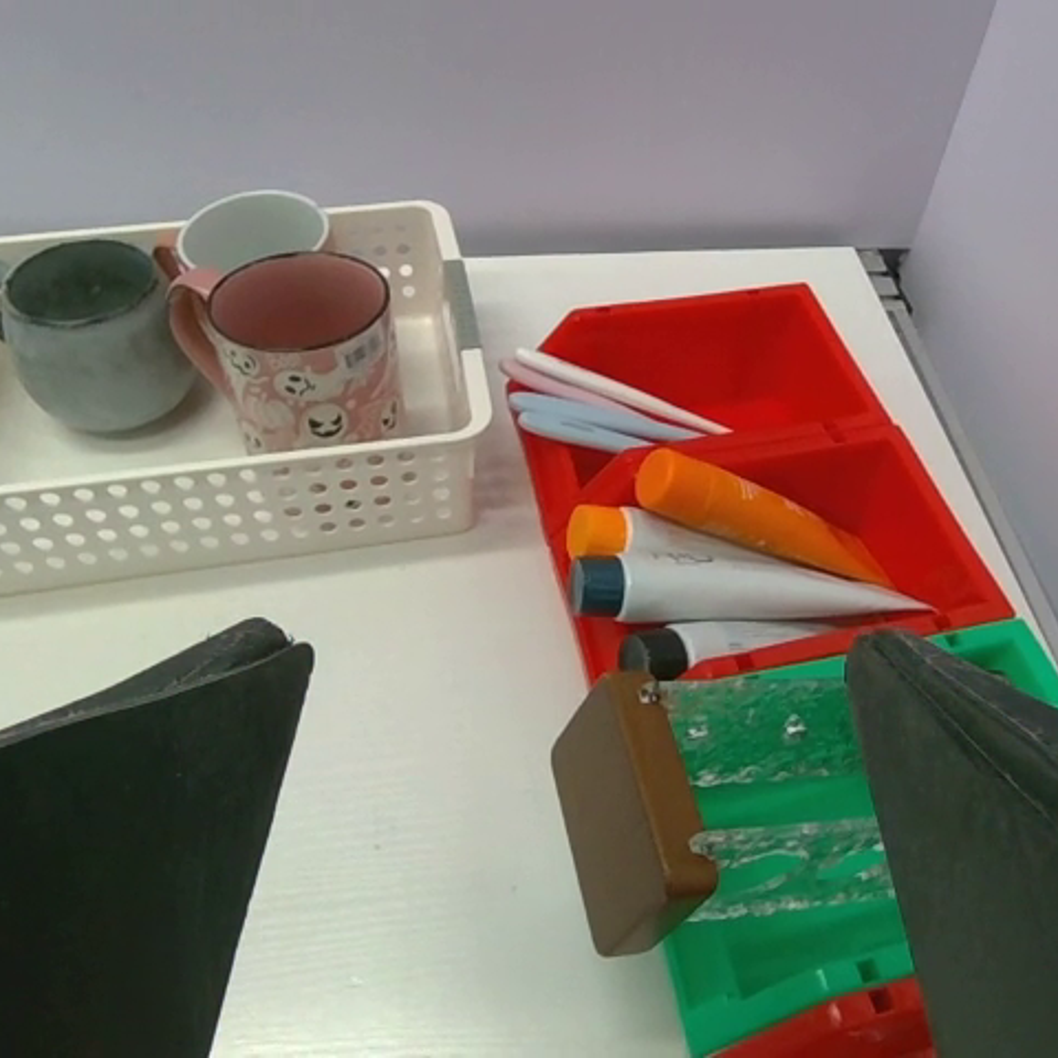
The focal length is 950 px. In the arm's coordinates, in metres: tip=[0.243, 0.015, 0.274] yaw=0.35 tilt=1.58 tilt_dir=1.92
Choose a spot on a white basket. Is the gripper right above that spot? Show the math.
White basket: pixel (170, 516)
Where the gripper would land: (557, 1043)
Offset right in the image ≈ -0.192 m
Offset up in the image ≈ 0.216 m
Image right, in the arm's axes = (cos(yaw), sin(yaw)) = (cos(0.35), sin(0.35)) = (0.939, 0.343)
Image up, in the arm's axes = (-sin(yaw), cos(yaw)) = (-0.343, 0.939)
Move = offset right · image right + offset up · image up = -0.192 · (0.939, 0.343) + 0.216 · (-0.343, 0.939) = (-0.254, 0.137) m
New position = tip + move = (0.243, 0.015) + (-0.254, 0.137) = (-0.011, 0.152) m
Distance to move = √((-0.254)² + 0.137²) = 0.289 m
Lined up (within 0.02 m)? 0.289 ≥ 0.02, so no
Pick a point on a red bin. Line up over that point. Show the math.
Red bin: pixel (763, 331)
Where the gripper would land: (557, 1043)
Offset right in the image ≈ 0.114 m
Offset up in the image ≈ 0.367 m
Image right, in the arm's axes = (cos(yaw), sin(yaw)) = (cos(0.35), sin(0.35)) = (0.939, 0.343)
Image up, in the arm's axes = (-sin(yaw), cos(yaw)) = (-0.343, 0.939)
Move = offset right · image right + offset up · image up = 0.114 · (0.939, 0.343) + 0.367 · (-0.343, 0.939) = (-0.019, 0.384) m
New position = tip + move = (0.243, 0.015) + (-0.019, 0.384) = (0.224, 0.399) m
Distance to move = √((-0.019)² + 0.384²) = 0.384 m
Lined up before moving (within 0.02 m)? 0.384 ≥ 0.02, so no
